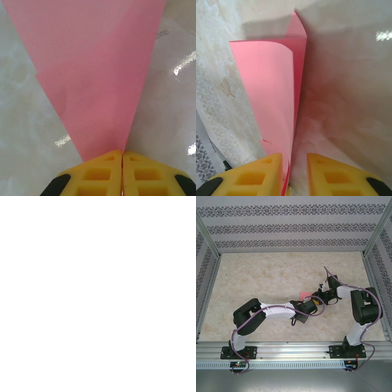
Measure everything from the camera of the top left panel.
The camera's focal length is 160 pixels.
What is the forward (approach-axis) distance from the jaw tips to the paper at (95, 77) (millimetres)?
19
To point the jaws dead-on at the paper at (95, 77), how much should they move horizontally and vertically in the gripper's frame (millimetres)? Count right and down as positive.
-16, -42
